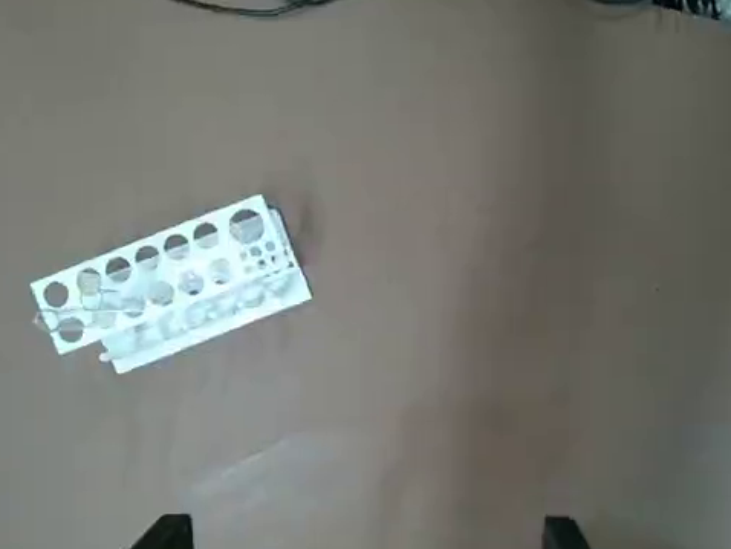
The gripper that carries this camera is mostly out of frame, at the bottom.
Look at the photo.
The photo places the white test-tube rack at (x=164, y=282) at a depth of 0.52 m.
The white test-tube rack at (x=164, y=282) is positioned to the gripper's left.
In the tool frame, the white test-tube rack at (x=164, y=282)'s up/down displacement from the approach line is 0.05 m up.
